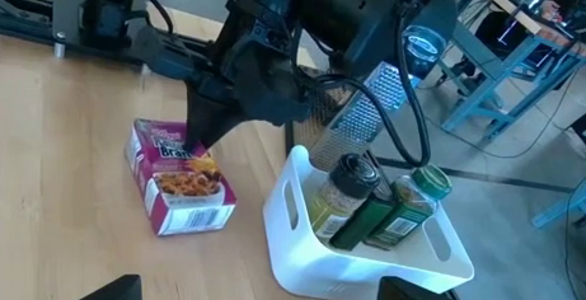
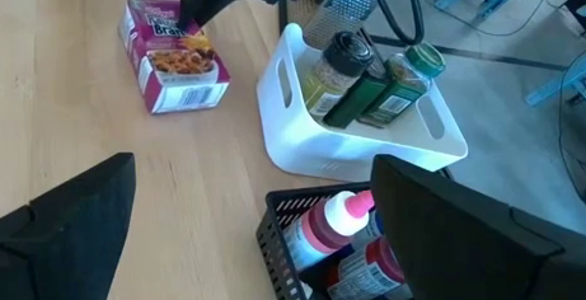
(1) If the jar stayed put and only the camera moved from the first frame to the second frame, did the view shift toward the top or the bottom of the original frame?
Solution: the bottom
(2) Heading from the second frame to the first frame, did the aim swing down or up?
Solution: up
